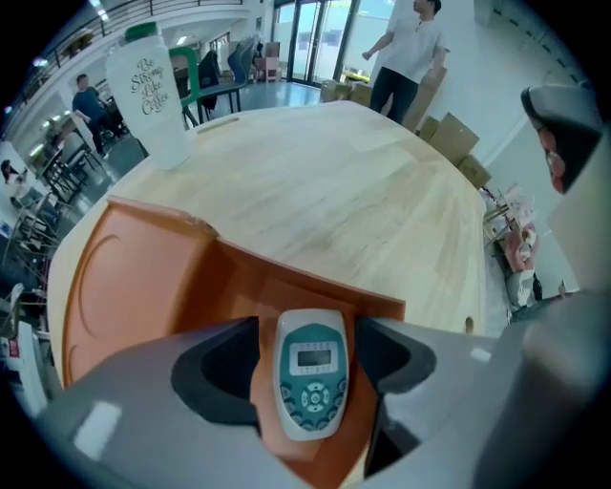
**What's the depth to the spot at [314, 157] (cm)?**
23.4 centimeters

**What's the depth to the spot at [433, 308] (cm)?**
14.0 centimeters

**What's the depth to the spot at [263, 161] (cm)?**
21.2 centimeters

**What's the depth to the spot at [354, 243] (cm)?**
16.6 centimeters

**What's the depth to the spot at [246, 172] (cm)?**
19.7 centimeters

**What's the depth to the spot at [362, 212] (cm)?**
18.8 centimeters

